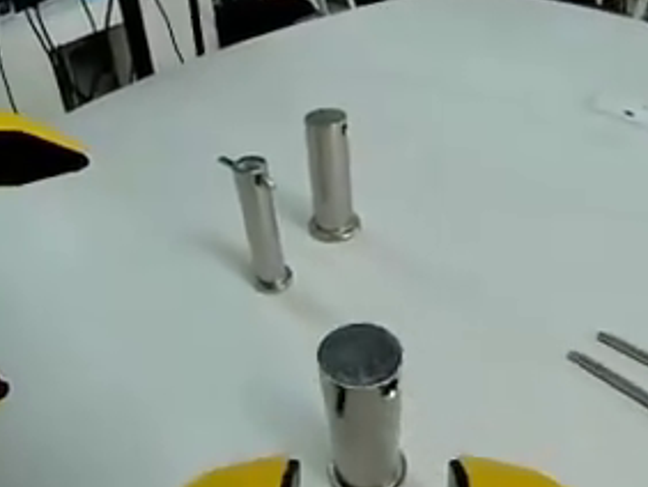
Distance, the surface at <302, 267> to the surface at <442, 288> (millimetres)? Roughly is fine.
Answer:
Around 67 mm
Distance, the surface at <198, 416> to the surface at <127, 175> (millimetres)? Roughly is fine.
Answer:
Around 218 mm
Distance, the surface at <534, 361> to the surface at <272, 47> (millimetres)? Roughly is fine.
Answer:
Around 521 mm
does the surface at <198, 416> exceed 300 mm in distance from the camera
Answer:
No
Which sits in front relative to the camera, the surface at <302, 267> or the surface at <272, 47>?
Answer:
The surface at <302, 267>
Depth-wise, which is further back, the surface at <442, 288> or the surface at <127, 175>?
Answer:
The surface at <127, 175>
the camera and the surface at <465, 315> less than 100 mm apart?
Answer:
No
